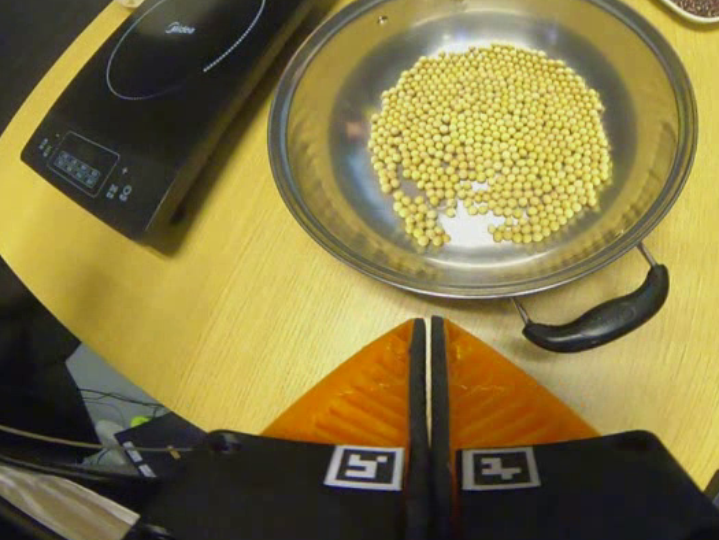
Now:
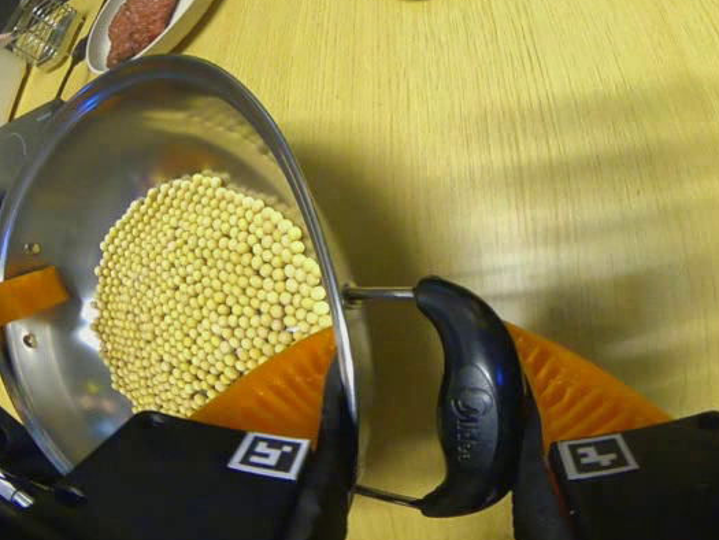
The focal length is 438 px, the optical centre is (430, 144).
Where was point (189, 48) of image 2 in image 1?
out of view
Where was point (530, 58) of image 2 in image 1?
out of view
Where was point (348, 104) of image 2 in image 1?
hidden
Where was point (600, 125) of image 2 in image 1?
out of view
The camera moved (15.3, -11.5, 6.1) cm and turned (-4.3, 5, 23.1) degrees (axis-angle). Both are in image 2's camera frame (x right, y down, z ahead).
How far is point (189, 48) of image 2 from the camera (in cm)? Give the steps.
Match in image 1: out of view, so can't triangulate
Depth by eye ≈ 36.2 cm
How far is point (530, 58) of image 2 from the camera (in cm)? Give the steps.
Match in image 1: out of view, so can't triangulate
Depth by eye ≈ 25.9 cm
